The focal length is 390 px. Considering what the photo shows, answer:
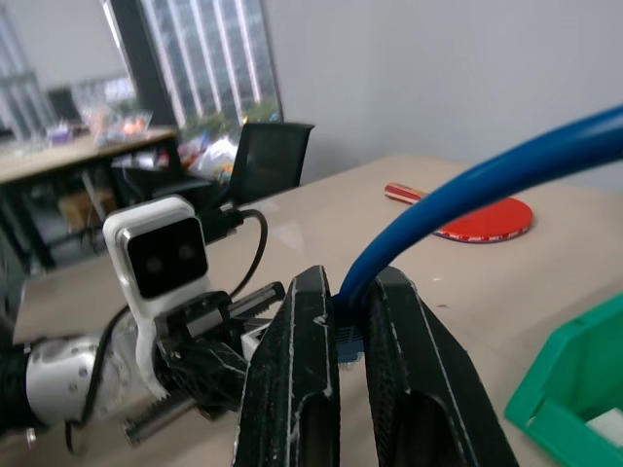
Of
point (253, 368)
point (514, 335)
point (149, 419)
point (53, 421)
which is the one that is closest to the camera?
point (253, 368)

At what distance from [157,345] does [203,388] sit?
44 millimetres

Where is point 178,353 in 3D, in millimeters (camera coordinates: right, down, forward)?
(-64, 60, 197)

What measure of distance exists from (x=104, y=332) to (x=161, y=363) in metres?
0.07

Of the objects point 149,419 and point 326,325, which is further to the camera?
point 149,419

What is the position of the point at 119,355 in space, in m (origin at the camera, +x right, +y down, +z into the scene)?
(-0.124, 0.079, 0.258)

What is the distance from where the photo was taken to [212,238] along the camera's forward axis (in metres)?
0.24

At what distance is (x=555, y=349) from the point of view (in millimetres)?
225

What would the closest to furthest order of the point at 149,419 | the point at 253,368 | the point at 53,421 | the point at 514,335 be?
the point at 253,368 → the point at 149,419 → the point at 53,421 → the point at 514,335

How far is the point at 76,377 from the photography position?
0.25m

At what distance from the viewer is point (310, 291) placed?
0.259 ft

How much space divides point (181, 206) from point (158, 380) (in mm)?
97

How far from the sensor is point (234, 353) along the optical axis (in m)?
0.20

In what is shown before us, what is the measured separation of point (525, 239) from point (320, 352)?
496 millimetres

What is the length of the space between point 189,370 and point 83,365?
112mm

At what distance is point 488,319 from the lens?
1.186ft

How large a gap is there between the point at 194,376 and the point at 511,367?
249 millimetres

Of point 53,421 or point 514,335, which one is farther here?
point 514,335

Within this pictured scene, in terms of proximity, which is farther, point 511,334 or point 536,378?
point 511,334

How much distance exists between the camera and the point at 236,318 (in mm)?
223

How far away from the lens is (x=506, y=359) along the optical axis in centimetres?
31.3

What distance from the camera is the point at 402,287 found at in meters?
0.08

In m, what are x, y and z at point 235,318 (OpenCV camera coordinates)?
(-0.040, 0.047, 0.223)
